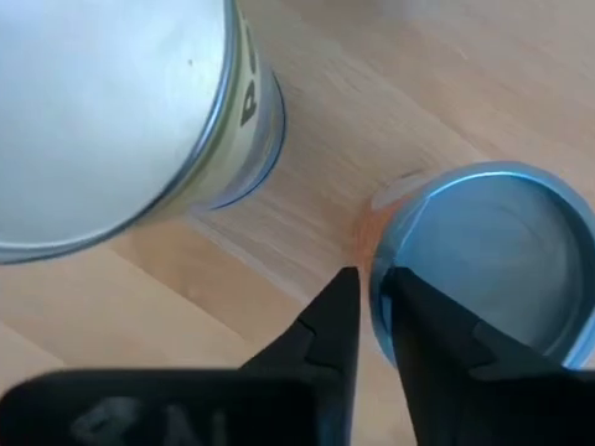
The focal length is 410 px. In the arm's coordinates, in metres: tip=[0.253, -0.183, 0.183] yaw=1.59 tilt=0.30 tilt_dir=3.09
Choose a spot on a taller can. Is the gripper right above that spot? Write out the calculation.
Taller can: at (81, 112)
Where the gripper would land: (348, 232)
Gap right in the picture: about -0.050 m
Gap up in the picture: about 0.038 m
Picture right, in the arm's axes = (cos(yaw), sin(yaw)) = (cos(1.59), sin(1.59)) = (-0.019, 1.000)
Picture up, in the arm's axes = (-sin(yaw), cos(yaw)) = (-1.000, -0.019)
Move = gap right * picture right + gap up * picture up = -0.050 * (-0.019, 1.000) + 0.038 * (-1.000, -0.019) = (-0.037, -0.051) m
Target = tip + move = (0.253, -0.183) + (-0.037, -0.051) = (0.216, -0.234) m
Length of the move = sqrt((-0.037)^2 + (-0.051)^2) = 0.063 m
Lined up (within 0.02 m)? 0.063 >= 0.02, so no
